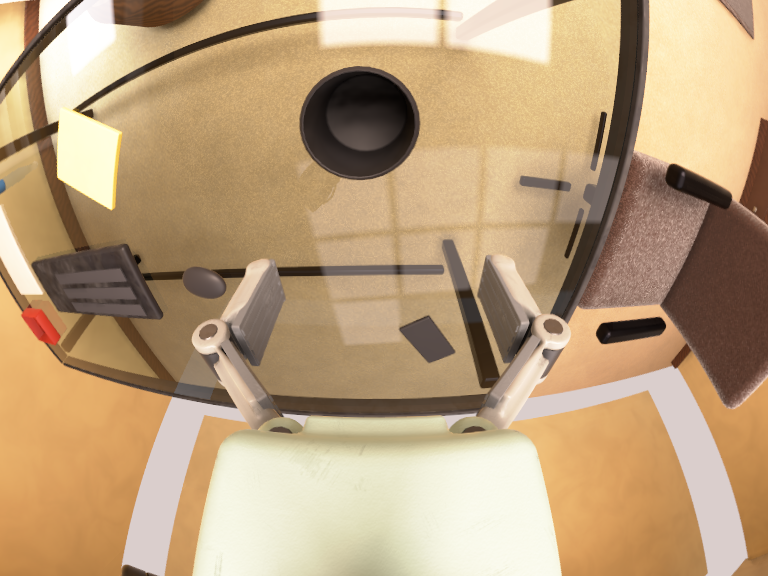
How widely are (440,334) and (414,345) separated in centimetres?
5.3

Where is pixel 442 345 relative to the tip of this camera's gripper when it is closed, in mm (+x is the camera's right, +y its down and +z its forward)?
(110, 111, 389)

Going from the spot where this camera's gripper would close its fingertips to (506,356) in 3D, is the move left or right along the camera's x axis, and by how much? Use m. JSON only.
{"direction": "right", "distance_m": 0.050}

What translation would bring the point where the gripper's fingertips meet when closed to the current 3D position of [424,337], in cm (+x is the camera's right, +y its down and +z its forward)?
(7.3, 9.3, 37.4)

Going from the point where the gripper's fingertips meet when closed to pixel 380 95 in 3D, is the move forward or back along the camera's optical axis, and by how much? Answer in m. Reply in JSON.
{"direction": "forward", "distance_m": 0.138}

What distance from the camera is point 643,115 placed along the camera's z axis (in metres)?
0.778

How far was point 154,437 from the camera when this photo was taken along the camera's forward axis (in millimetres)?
1672

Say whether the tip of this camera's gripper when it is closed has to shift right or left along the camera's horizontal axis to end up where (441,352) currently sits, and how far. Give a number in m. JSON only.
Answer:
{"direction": "right", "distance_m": 0.111}

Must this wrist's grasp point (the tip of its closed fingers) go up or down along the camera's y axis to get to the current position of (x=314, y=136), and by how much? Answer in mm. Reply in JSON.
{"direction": "up", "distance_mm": 133}

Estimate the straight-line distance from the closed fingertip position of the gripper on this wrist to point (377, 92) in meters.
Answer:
0.249

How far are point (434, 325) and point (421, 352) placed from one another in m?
0.075

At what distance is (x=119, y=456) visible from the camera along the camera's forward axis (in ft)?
4.043

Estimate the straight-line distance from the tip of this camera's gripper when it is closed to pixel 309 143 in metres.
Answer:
0.157

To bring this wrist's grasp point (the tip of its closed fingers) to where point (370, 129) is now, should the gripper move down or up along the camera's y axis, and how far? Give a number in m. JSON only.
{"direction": "up", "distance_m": 0.174}

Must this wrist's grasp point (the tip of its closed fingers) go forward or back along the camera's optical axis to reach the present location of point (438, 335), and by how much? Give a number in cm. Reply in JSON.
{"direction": "forward", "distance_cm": 37.1}

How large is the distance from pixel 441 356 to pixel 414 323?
0.109m

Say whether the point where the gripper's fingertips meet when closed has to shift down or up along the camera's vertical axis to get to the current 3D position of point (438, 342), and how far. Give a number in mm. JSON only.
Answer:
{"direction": "down", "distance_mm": 105}

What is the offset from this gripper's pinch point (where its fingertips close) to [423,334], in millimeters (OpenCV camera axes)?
(71, 87, 369)

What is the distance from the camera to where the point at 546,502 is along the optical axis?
0.130 feet

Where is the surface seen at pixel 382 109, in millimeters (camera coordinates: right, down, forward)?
(-2, -198, 284)
